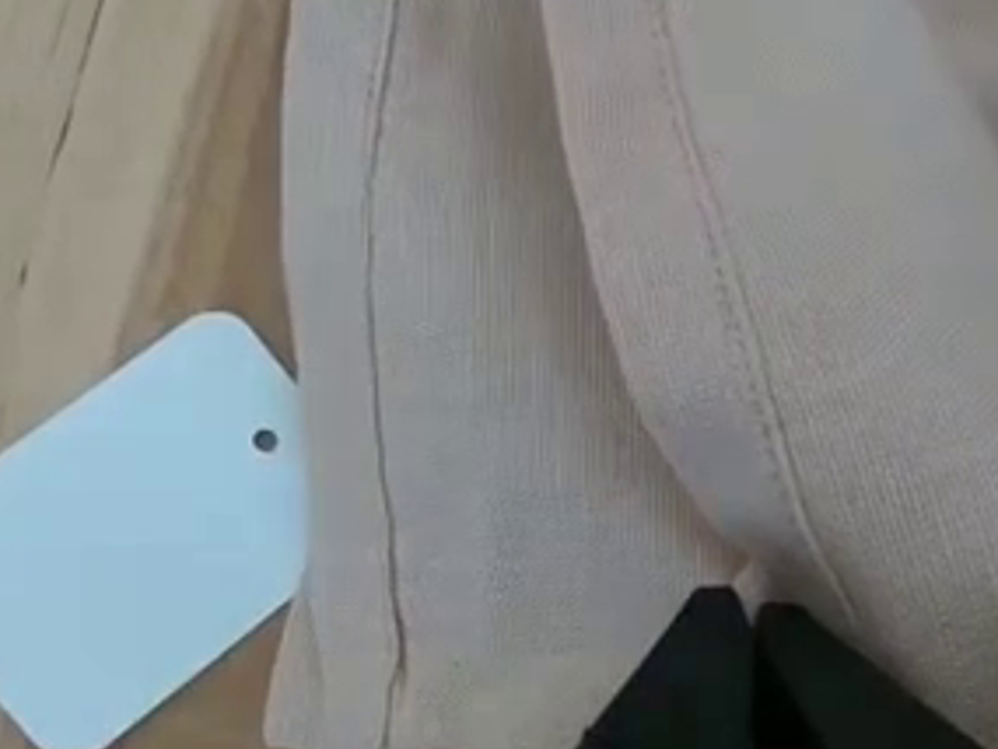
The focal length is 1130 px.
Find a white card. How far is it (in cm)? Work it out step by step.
Pixel: (106, 554)
Opposite edges: (46, 420), (220, 653)
Size in the image = √((220 - 46)² + (653 - 420)²) = 291 px
Actual size ≈ 3.6 cm
Depth = focal length × actual size / size in the image = 1130 × 3.6 / 291 = 14.0 cm
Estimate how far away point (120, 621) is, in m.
0.14
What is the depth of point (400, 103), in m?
0.15
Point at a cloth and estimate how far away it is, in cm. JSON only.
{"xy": [793, 285], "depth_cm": 10.9}
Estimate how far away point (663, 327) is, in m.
0.11
